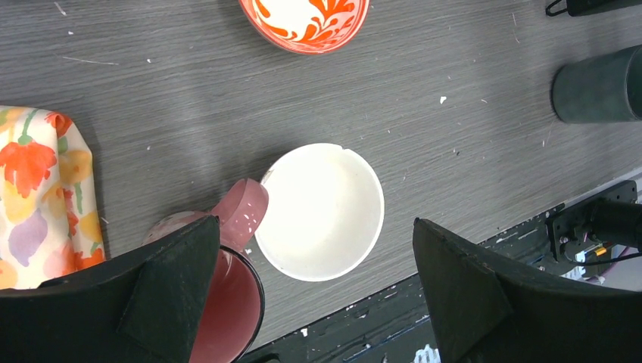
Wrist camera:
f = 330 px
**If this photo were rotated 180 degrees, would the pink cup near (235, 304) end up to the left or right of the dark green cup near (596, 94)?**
Right.

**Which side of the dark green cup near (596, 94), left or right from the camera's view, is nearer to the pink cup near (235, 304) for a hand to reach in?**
Left.

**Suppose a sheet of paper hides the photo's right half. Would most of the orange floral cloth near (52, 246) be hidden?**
No.

